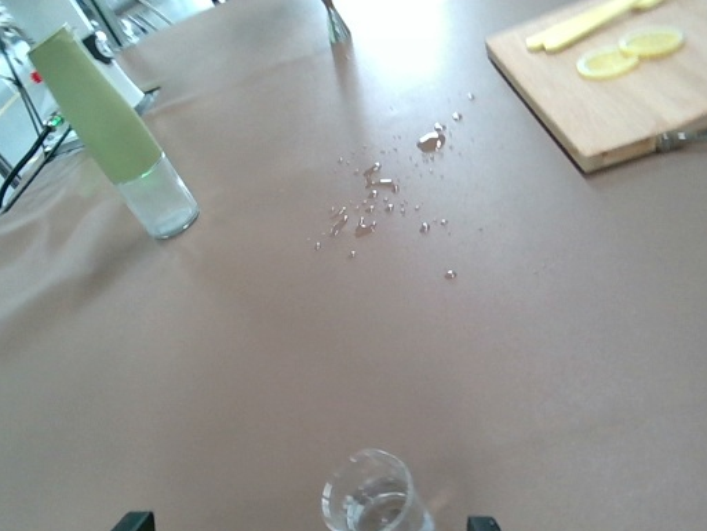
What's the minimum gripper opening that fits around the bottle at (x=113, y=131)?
About 0.067 metres, judging by the image.
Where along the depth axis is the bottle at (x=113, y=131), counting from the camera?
0.575 metres, roughly.
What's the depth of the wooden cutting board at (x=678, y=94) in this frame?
I'd estimate 0.471 metres.
